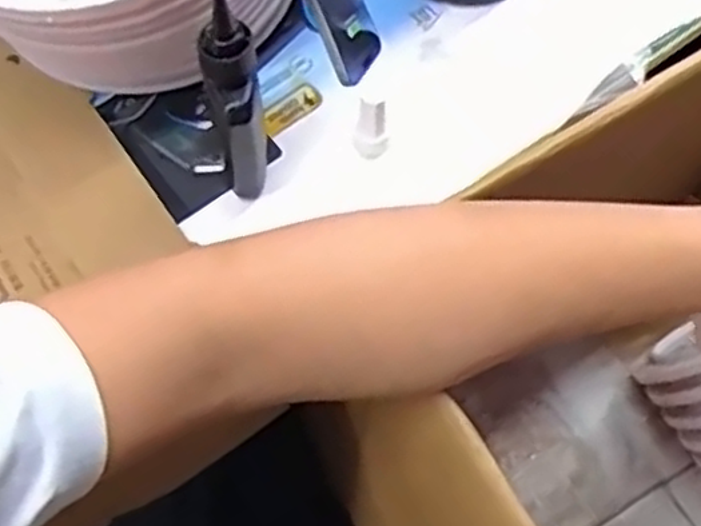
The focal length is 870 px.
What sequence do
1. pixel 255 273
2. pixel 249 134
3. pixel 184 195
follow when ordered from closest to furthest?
1. pixel 255 273
2. pixel 249 134
3. pixel 184 195

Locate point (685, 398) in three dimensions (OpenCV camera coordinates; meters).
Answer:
(0.255, 0.104, 0.692)

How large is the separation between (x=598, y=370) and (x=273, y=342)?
0.542m

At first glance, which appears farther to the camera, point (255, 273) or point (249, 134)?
point (249, 134)

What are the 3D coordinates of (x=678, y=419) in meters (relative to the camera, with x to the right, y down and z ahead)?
(0.255, 0.122, 0.704)

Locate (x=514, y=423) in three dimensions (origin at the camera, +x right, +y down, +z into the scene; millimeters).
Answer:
(144, 141, 784)

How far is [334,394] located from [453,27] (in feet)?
0.888

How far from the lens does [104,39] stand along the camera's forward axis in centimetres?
42.1

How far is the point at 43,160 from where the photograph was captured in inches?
19.31

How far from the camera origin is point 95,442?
0.305m

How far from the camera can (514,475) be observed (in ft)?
2.534

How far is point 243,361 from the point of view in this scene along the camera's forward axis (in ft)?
1.098

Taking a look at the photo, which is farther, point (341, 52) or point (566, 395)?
point (566, 395)

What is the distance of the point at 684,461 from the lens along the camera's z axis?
2.582ft

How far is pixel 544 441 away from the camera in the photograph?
781mm

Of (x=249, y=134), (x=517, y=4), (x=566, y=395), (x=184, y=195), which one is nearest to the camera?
(x=249, y=134)

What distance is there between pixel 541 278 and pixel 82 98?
0.975ft

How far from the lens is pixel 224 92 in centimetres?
39.9

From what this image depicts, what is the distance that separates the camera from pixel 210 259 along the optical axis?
1.129 feet

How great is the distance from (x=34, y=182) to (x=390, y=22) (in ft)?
0.768

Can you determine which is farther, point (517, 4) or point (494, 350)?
point (517, 4)

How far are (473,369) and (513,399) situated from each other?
0.436 meters

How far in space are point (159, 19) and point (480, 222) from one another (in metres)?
0.188
